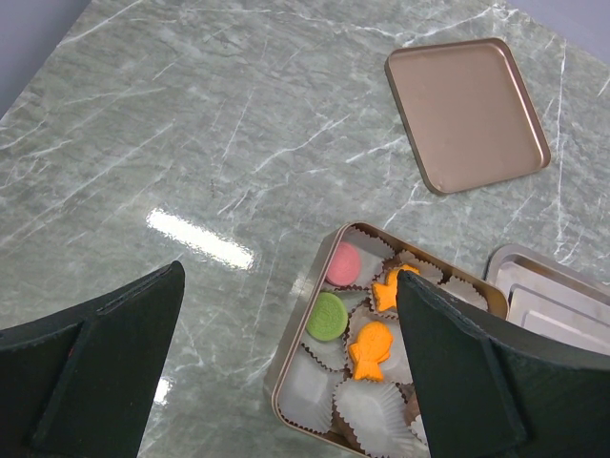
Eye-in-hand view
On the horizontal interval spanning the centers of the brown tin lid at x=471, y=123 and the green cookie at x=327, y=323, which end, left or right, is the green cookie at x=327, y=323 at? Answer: left
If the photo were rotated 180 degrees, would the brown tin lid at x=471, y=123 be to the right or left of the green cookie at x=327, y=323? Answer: left
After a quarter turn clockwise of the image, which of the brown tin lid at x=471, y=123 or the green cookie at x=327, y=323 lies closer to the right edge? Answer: the brown tin lid
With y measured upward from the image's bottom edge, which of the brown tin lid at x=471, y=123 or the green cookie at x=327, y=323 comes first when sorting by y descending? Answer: the brown tin lid
